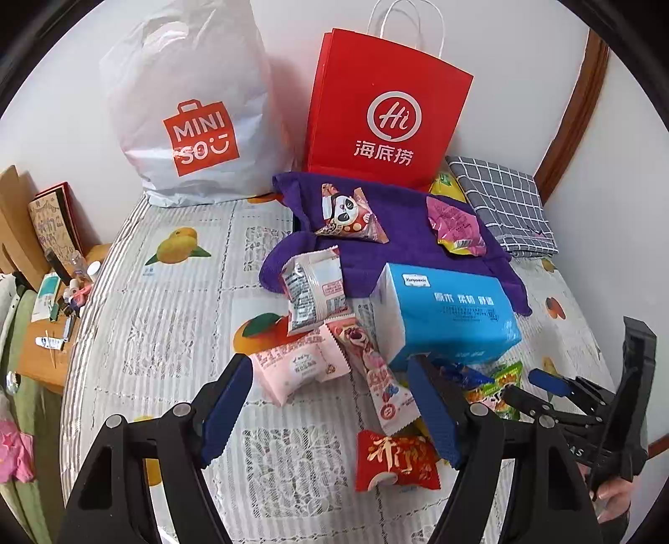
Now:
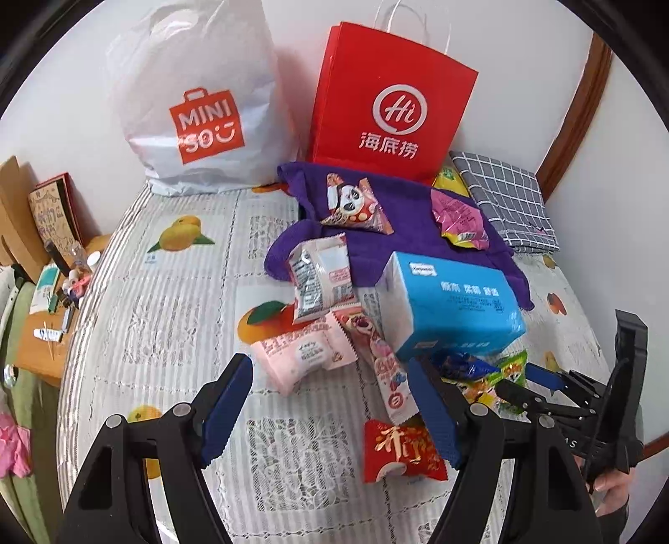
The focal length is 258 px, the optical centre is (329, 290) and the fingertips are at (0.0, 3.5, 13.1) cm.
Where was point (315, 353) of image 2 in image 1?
[309, 365]
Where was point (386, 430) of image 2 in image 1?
[378, 441]
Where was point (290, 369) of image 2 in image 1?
[284, 381]
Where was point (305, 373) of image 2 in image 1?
[299, 385]
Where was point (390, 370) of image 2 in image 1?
[383, 381]
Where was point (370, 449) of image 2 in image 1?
[363, 459]
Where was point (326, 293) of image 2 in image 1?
[319, 306]
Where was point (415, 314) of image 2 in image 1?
[407, 327]
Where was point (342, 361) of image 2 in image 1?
[335, 373]
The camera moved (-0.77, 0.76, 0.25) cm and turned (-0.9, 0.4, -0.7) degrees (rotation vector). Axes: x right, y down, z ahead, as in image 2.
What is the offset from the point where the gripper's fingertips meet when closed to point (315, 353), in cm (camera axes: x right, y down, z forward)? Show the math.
Same point in image 1: (309, 365)
Lens distortion: small
With the camera's turn undone = (309, 365) rotated by (0.9, -0.4, 0.7) degrees = (306, 360)
Shift in x = 306 − 315 = -9 px, too small to triangulate
Estimated depth ≈ 20.1 cm
Right of the camera = (x − centre x) × depth / focal length = (315 − 329) × 20.1 / 258 = -1.1 cm
Down from the camera = (y − centre y) × depth / focal length = (353 − 290) × 20.1 / 258 = 4.9 cm
Offset = (right, down, depth) − fingertips = (-1.1, 4.9, 20.1) − (0.0, 3.5, 13.1) = (-1.1, 1.4, 7.0) cm
Between the fingers? no
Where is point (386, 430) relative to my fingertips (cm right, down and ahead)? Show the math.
Same point in image 1: (378, 441)
Lens distortion: large, but it mostly cancels out here
With the camera's turn undone = (378, 441) rotated by (0.9, -0.4, 0.7) degrees = (374, 436)
Shift in x = 374 − 386 = -12 px
Pixels from centre = 374 − 329 = 45 px
Depth = (focal length × move right − pixels from centre × move ahead) / shift = (258 × (-0.77) − 45 × 0.25) / (-12) = (-198.66 − 11.25) / (-12) = -209.91 / (-12) = 17.5 cm
Right of the camera ≈ 4.4 cm
Down from the camera ≈ 10.8 cm
Offset = (right, down, depth) − fingertips = (4.4, 10.8, 17.5) − (0.0, 3.5, 13.1) = (4.4, 7.3, 4.4) cm
Between the fingers? no
